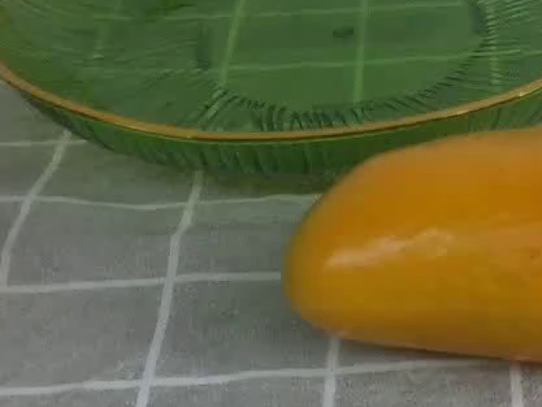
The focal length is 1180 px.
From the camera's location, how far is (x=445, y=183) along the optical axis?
28.1 centimetres

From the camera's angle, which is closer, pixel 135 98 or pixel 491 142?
pixel 491 142

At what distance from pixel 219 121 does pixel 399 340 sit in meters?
0.145

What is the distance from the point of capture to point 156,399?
12.29 inches

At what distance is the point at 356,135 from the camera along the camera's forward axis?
0.328 metres

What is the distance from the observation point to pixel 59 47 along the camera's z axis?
0.451 meters

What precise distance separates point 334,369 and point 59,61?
184 mm

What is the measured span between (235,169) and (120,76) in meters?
0.102

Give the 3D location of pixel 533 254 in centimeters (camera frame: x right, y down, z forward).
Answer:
(5.9, 1.1, 26.4)

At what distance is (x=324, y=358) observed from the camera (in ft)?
1.026

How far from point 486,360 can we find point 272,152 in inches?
3.46

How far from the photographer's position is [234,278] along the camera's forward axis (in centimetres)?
34.5

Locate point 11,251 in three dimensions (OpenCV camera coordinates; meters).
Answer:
(-0.076, 0.015, 0.371)

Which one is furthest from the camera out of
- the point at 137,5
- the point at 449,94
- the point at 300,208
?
the point at 137,5

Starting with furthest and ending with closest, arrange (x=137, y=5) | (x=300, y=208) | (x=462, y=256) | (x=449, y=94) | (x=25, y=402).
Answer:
(x=137, y=5)
(x=449, y=94)
(x=300, y=208)
(x=25, y=402)
(x=462, y=256)

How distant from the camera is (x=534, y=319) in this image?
0.268m

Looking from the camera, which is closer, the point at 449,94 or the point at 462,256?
the point at 462,256

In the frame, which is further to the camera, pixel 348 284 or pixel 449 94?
pixel 449 94

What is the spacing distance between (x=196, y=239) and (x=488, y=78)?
123 mm

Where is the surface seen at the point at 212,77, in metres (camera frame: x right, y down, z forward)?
(-0.020, -0.045, 0.438)

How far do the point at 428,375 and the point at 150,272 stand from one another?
0.094 metres

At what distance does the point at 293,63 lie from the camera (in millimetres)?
440

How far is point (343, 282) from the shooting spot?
284 millimetres
